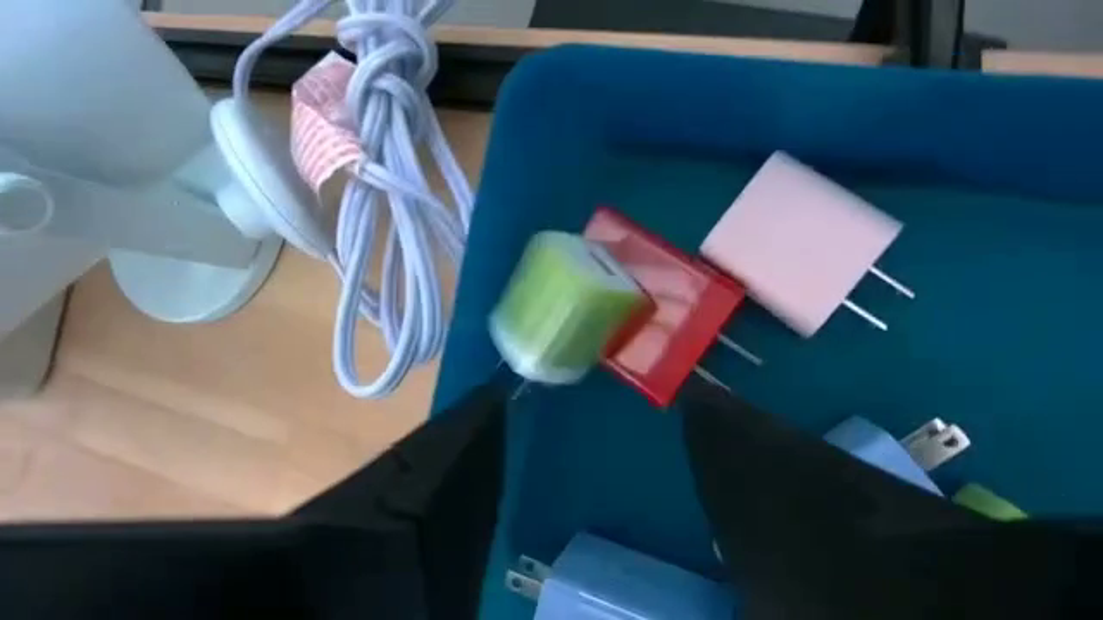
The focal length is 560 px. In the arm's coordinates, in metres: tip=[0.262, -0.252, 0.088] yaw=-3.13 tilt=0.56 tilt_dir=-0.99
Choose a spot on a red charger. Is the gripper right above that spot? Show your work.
Red charger: pixel (671, 328)
Where the gripper would land: (653, 388)
Offset right in the image ≈ 0.006 m
Offset up in the image ≈ 0.019 m
Image right, in the arm's axes = (cos(yaw), sin(yaw)) = (cos(-3.13), sin(-3.13)) = (-1.000, -0.012)
Image up, in the arm's axes = (-sin(yaw), cos(yaw)) = (0.012, -1.000)
Move = offset right · image right + offset up · image up = 0.006 · (-1.000, -0.012) + 0.019 · (0.012, -1.000) = (-0.006, -0.019) m
Target = tip + move = (0.262, -0.252) + (-0.006, -0.019) = (0.256, -0.271) m
Length of the move = √((-0.006)² + (-0.019)²) = 0.01992 m
Lined up (within 0.02 m)? 0.01992 < 0.02, so yes
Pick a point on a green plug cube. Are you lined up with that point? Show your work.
Green plug cube: pixel (569, 309)
Where the gripper would land: (653, 388)
Offset right in the image ≈ -0.014 m
Offset up in the image ≈ 0.021 m
Image right, in the arm's axes = (cos(yaw), sin(yaw)) = (cos(-3.13), sin(-3.13)) = (-1.000, -0.012)
Image up, in the arm's axes = (-sin(yaw), cos(yaw)) = (0.012, -1.000)
Move = offset right · image right + offset up · image up = -0.014 · (-1.000, -0.012) + 0.021 · (0.012, -1.000) = (0.014, -0.021) m
Target = tip + move = (0.262, -0.252) + (0.014, -0.021) = (0.276, -0.273) m
Length of the move = √(0.014² + (-0.021)²) = 0.025 m
Lined up (within 0.02 m)? 0.025 ≥ 0.02, so no
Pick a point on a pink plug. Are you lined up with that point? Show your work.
Pink plug: pixel (802, 233)
Where the gripper would land: (653, 388)
Offset right in the image ≈ 0.045 m
Offset up in the image ≈ 0.045 m
Image right, in the arm's axes = (cos(yaw), sin(yaw)) = (cos(-3.13), sin(-3.13)) = (-1.000, -0.012)
Image up, in the arm's axes = (-sin(yaw), cos(yaw)) = (0.012, -1.000)
Move = offset right · image right + offset up · image up = 0.045 · (-1.000, -0.012) + 0.045 · (0.012, -1.000) = (-0.044, -0.046) m
Target = tip + move = (0.262, -0.252) + (-0.044, -0.046) = (0.218, -0.298) m
Length of the move = √((-0.044)² + (-0.046)²) = 0.064 m
Lined up (within 0.02 m)? 0.064 ≥ 0.02, so no
